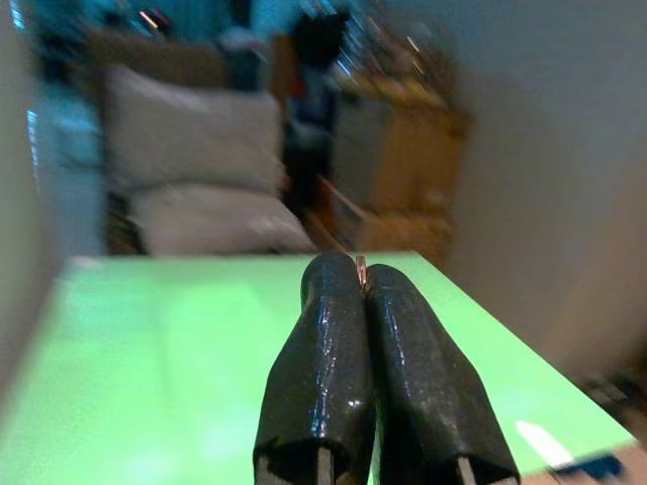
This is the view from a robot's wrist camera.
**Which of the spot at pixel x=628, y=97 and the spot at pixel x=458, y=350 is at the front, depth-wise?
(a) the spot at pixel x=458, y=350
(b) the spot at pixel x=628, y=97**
(a) the spot at pixel x=458, y=350

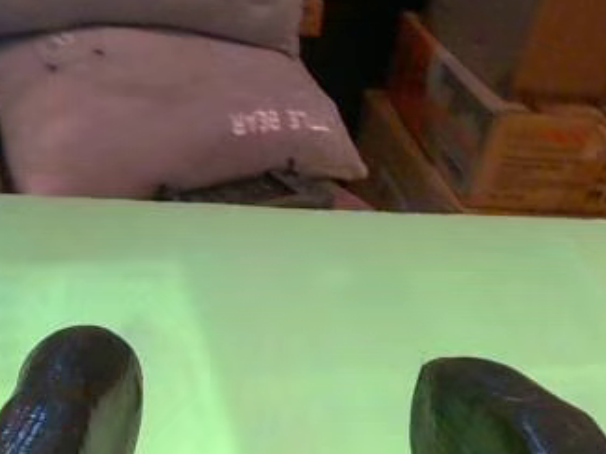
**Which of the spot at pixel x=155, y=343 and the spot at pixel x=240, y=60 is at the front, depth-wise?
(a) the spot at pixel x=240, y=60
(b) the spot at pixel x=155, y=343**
(b) the spot at pixel x=155, y=343

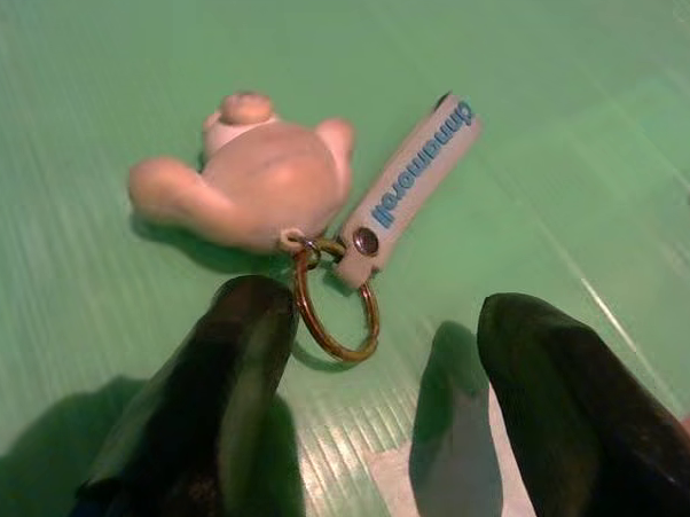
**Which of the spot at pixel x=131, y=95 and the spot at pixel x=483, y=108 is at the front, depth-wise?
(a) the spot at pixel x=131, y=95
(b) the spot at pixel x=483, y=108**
(a) the spot at pixel x=131, y=95

